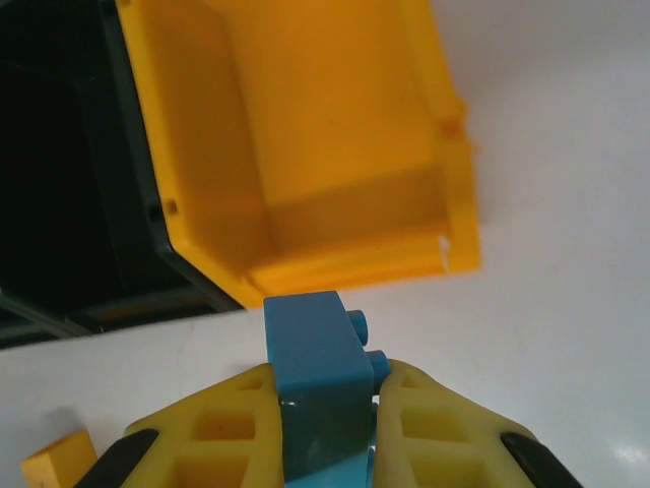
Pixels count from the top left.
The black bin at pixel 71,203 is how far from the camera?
Around 9.9 inches.
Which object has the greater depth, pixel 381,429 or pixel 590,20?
Pixel 590,20.
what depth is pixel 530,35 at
Around 7.4 inches.
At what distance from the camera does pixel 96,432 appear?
Around 11.9 inches.
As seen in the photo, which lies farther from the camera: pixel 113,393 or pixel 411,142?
Pixel 113,393.
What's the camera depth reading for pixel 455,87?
Around 7.9 inches.
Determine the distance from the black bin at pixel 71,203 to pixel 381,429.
Around 10.2 inches.
